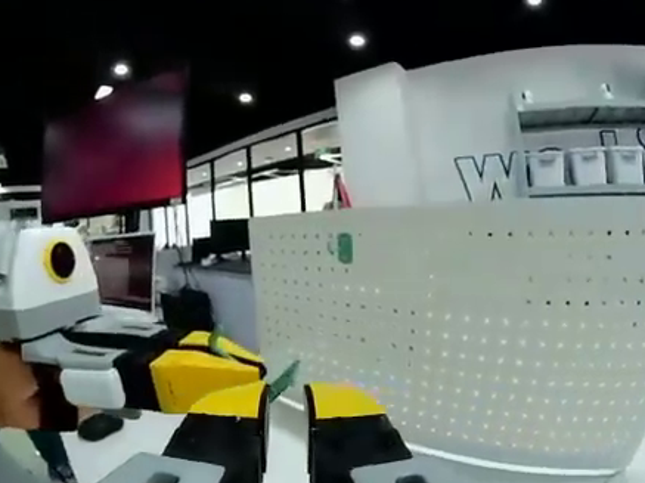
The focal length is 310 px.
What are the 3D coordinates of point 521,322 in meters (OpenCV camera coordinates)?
(0.239, 0.095, 0.308)

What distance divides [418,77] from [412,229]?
9.553 ft

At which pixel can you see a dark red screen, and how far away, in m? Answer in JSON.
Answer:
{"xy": [117, 148], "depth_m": 0.663}

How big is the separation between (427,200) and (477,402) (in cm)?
262.8

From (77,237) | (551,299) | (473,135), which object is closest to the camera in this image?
(77,237)

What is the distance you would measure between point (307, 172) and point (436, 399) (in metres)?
3.98

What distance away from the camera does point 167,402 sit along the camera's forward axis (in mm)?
112

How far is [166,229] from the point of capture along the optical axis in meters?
5.38

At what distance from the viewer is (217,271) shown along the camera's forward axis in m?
2.56

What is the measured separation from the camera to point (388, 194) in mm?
2751

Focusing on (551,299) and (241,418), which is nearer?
(241,418)

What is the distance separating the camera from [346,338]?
46.8 centimetres

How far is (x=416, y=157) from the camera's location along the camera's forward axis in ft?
8.89

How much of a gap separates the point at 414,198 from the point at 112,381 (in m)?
2.73

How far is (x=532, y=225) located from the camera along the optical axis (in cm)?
29.5

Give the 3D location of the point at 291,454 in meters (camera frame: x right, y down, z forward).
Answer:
(-0.039, 0.335, 0.408)

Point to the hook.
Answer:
[282, 381]

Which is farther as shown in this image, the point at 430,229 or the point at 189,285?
the point at 189,285

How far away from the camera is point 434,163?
2704 millimetres

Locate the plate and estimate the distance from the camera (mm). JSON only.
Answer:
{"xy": [474, 316], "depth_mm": 345}
